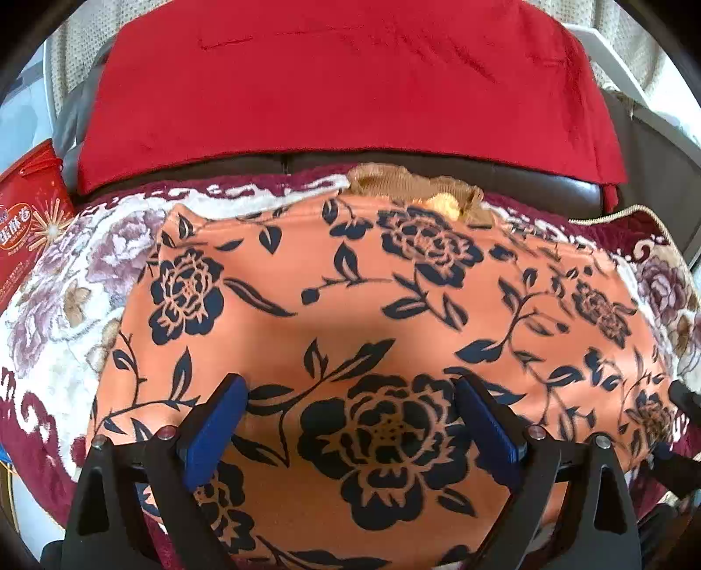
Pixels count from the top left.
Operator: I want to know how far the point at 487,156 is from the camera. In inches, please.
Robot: 13 in
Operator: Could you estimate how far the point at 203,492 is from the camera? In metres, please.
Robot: 0.08 m
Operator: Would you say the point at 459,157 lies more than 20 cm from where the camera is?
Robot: yes
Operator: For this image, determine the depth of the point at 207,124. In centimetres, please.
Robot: 32 cm
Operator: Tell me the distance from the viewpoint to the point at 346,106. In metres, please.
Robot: 0.32 m
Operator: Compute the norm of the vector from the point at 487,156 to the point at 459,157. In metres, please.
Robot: 0.05 m
